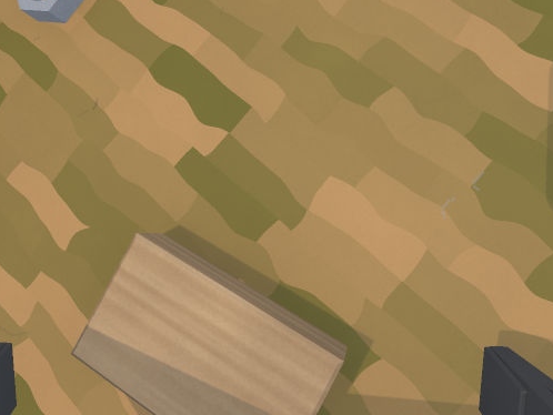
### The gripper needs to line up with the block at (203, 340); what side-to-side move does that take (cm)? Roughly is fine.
The arm's lateral step to align the jaws with the block at (203, 340) is 1 centimeter left.

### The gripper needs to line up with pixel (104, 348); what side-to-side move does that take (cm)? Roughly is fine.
The arm's lateral step to align the jaws with pixel (104, 348) is 4 centimeters left.

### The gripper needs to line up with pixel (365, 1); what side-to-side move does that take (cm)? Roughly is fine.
The arm's lateral step to align the jaws with pixel (365, 1) is 4 centimeters right.

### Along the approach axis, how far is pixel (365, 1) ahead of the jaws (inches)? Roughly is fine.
The remaining forward travel before the fingers are even with pixel (365, 1) is 2 inches.

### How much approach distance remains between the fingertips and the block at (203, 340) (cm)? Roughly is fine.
Along the tool axis, the block at (203, 340) sits beyond the tool tip by 1 centimeter.

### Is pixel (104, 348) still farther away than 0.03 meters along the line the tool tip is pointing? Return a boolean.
false

